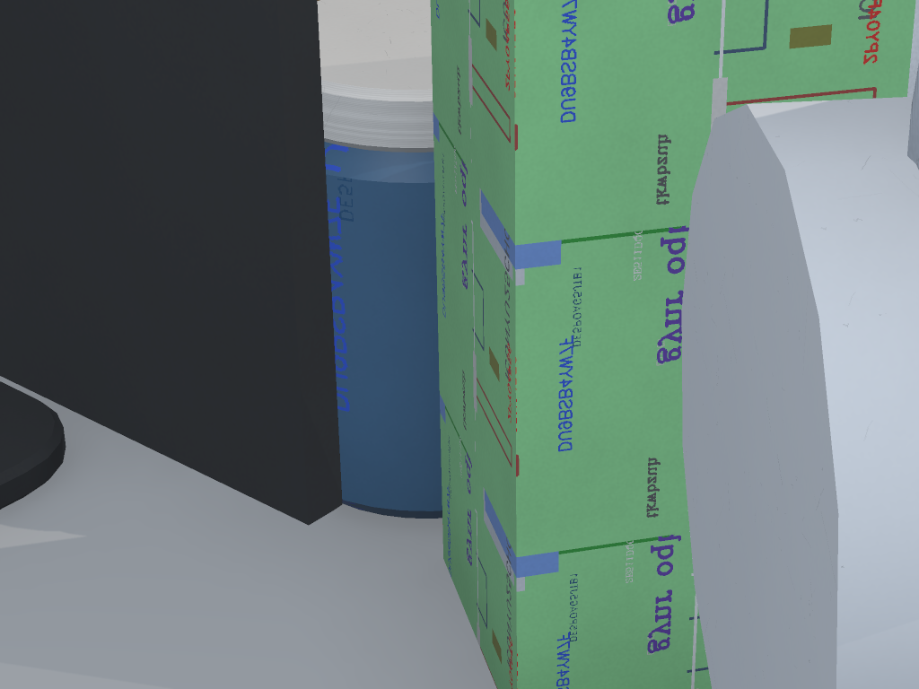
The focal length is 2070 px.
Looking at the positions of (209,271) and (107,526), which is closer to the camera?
(209,271)

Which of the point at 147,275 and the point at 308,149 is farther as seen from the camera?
the point at 147,275

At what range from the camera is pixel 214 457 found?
0.347 meters

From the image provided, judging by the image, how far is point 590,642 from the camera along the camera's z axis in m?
0.425

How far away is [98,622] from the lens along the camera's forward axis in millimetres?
473

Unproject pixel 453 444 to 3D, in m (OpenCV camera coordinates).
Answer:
(-0.001, 0.022, 0.462)

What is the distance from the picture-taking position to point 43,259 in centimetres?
36.0

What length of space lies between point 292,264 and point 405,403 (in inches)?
6.88

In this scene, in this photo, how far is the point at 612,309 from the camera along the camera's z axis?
390mm

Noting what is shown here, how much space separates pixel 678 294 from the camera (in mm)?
392

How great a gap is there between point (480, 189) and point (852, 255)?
0.160 meters

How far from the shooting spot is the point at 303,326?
1.054 ft

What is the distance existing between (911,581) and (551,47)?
15.0 cm

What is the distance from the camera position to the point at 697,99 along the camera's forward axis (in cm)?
37.4

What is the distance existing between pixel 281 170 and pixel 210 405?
2.03 inches

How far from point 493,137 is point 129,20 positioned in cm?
8.9

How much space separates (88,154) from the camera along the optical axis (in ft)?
1.114

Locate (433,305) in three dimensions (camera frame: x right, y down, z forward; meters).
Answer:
(-0.006, -0.009, 0.475)

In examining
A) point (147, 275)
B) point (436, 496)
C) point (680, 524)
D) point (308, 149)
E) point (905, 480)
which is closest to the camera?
point (905, 480)

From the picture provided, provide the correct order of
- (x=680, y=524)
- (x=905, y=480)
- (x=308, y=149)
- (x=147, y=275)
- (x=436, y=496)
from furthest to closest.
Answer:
(x=436, y=496), (x=680, y=524), (x=147, y=275), (x=308, y=149), (x=905, y=480)

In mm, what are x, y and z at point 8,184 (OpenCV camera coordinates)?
(-78, -28, 358)

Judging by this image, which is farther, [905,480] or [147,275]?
[147,275]

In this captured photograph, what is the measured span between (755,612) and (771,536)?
0.018 m
